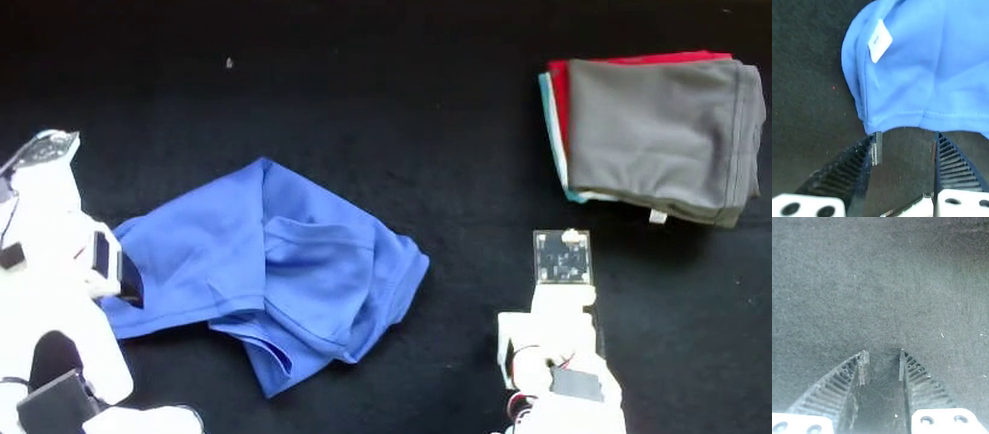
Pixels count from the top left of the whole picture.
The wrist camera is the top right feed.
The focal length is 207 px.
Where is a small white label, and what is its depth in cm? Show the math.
Pixel: (880, 39)
Endpoints: (871, 59), (886, 28)
Apparent size = sqrt((886 - 871)^2 + (59 - 28)^2) = 34 px
Actual size ≈ 2.2 cm
Distance = focal length * actual size / apparent size = 207 * 2.2 / 34 = 13.4 cm
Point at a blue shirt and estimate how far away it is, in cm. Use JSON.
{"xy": [963, 66], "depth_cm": 16.2}
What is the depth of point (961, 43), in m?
0.15
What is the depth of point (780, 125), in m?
0.17
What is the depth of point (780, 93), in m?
0.16
